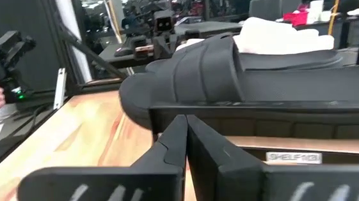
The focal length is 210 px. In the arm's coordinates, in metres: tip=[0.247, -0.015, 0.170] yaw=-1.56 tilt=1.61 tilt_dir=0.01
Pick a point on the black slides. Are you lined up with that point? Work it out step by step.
Black slides: pixel (215, 75)
Spot straight below the gripper: (190, 158)
Error right in the picture ≈ 0.026 m
Error up in the picture ≈ 0.054 m
Picture right, in the arm's axes = (cos(yaw), sin(yaw)) = (cos(-1.56), sin(-1.56)) = (0.011, -1.000)
Picture up, in the arm's axes = (-sin(yaw), cos(yaw)) = (1.000, 0.011)
Move = error right × picture right + error up × picture up = 0.026 × (0.011, -1.000) + 0.054 × (1.000, 0.011) = (0.054, -0.025) m
New position = tip + move = (0.247, -0.015) + (0.054, -0.025) = (0.301, -0.040) m
Distance to move = √(0.054² + (-0.025)²) = 0.060 m
Lined up (within 0.02 m)? 0.060 ≥ 0.02, so no
